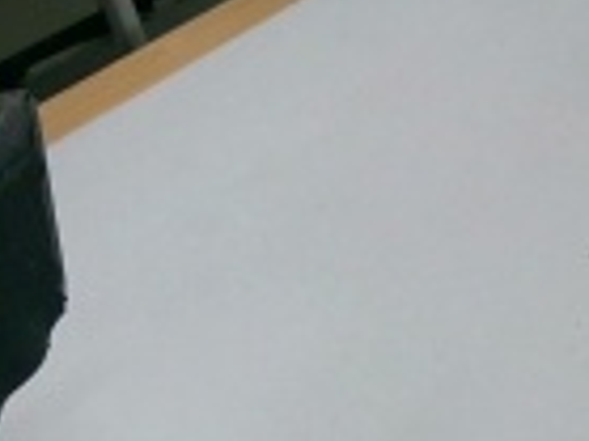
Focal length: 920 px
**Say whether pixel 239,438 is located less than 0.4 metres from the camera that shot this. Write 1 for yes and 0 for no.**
1

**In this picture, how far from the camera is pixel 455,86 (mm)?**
Looks like 445 millimetres.

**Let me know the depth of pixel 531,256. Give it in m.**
I'd estimate 0.325 metres.

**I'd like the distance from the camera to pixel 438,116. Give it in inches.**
Pixel 438,116 sits about 16.6 inches away.

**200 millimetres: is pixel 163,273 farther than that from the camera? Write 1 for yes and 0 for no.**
1

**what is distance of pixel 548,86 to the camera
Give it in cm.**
The camera is 42.3 centimetres from pixel 548,86.

